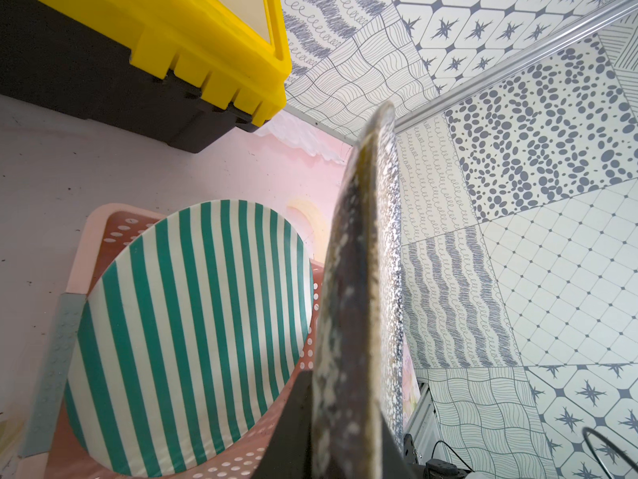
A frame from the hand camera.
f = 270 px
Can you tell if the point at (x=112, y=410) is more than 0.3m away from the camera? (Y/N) N
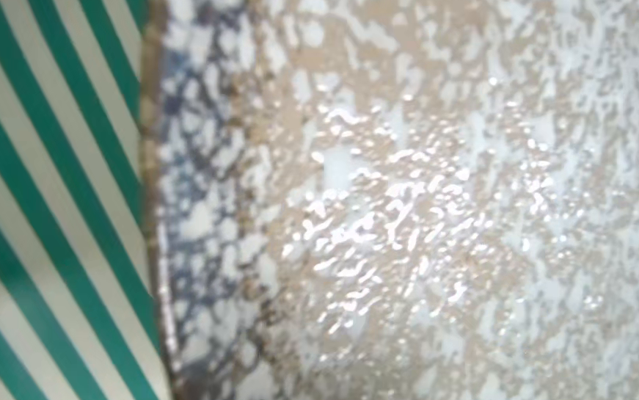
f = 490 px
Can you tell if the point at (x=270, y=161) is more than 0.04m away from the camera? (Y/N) Y
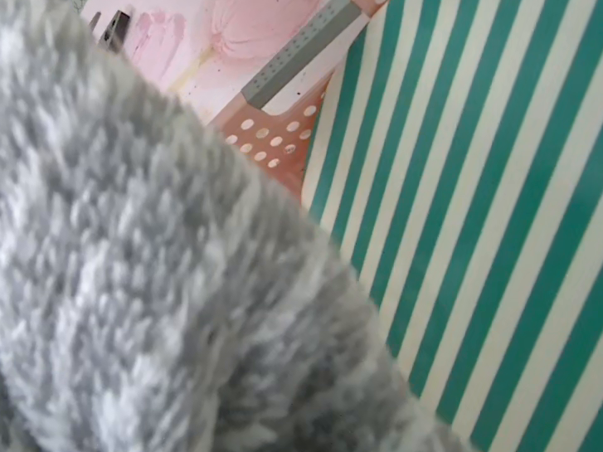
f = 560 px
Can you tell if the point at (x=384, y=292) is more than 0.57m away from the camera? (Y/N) N
